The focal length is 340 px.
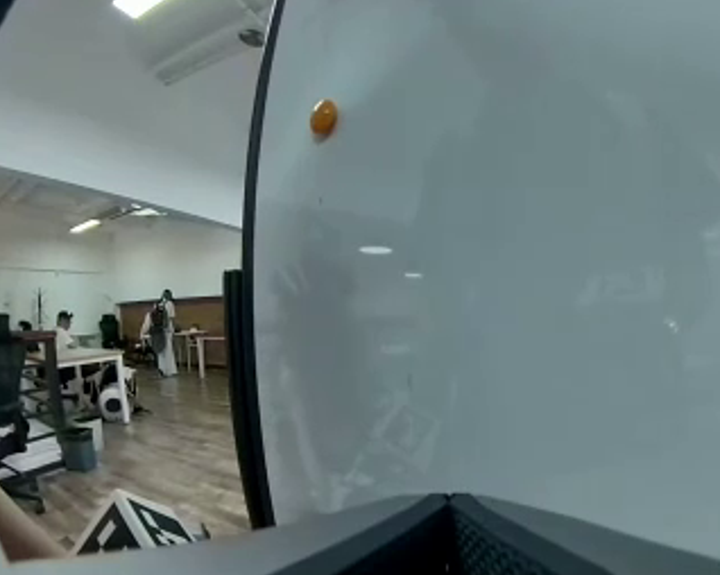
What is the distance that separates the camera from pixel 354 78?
0.919 feet

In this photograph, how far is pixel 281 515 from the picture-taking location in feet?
1.116

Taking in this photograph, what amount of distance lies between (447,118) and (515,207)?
0.265 feet

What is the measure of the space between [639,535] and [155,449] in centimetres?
355.8

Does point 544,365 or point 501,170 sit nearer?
point 544,365

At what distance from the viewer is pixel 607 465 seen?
130 millimetres

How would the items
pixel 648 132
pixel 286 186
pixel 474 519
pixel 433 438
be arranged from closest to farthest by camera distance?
1. pixel 474 519
2. pixel 648 132
3. pixel 433 438
4. pixel 286 186

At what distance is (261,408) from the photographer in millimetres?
358

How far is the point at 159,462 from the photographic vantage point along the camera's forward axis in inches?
98.85

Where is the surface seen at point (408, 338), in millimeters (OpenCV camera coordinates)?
(32, 34, 225)

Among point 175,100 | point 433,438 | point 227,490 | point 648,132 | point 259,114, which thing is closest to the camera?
point 648,132

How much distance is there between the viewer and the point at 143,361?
491.8cm

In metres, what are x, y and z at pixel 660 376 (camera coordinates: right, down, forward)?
(0.139, 0.040, 0.117)

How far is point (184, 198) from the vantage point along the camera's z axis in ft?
12.217

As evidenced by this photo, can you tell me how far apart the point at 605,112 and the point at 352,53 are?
0.229 metres

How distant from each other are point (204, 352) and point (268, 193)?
512.2 cm

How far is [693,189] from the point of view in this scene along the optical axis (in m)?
0.110

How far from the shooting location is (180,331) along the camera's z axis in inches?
188.86

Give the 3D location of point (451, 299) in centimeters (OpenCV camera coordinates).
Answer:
(5.5, 0.7, 20.3)

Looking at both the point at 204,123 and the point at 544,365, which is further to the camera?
the point at 204,123

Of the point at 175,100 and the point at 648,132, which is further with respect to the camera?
the point at 175,100

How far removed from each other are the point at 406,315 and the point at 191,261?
5047 millimetres

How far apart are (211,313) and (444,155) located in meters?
5.101
